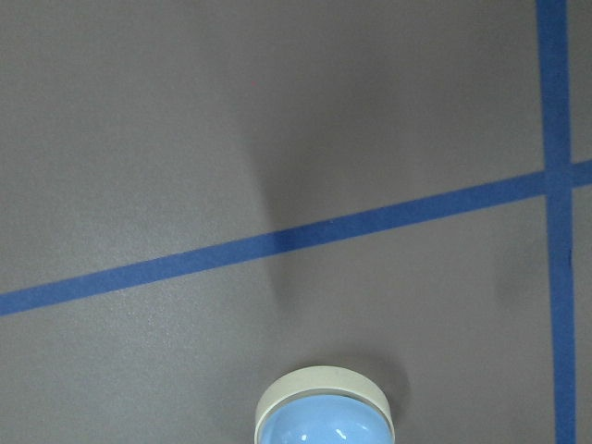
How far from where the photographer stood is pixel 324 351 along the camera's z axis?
20.2 cm

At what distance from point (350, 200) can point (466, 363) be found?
0.10 metres

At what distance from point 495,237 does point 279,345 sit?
0.11 metres

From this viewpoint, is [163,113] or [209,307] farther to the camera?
[209,307]

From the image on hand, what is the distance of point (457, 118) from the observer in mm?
163

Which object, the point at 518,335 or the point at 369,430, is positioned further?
the point at 518,335

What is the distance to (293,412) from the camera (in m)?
0.18

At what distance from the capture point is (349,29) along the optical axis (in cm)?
15.1

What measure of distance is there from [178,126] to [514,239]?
145 millimetres

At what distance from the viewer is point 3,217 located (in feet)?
0.59

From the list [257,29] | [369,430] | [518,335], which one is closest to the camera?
[257,29]

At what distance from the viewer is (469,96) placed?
0.16 meters

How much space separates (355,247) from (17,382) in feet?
0.58

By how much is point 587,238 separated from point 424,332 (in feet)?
0.26

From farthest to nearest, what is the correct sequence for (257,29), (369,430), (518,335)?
(518,335)
(369,430)
(257,29)

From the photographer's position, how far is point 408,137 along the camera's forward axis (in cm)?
16.6

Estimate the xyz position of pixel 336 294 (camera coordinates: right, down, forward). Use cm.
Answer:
(1.8, 3.2, 19.1)

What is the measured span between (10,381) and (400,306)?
0.19 meters

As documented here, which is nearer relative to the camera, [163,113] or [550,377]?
[163,113]

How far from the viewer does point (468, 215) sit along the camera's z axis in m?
0.18

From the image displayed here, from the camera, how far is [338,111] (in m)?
0.16

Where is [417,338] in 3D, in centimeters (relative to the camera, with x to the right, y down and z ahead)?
(5.6, 5.3, 19.9)

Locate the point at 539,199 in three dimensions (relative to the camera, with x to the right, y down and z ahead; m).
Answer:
(0.100, -0.010, 0.176)
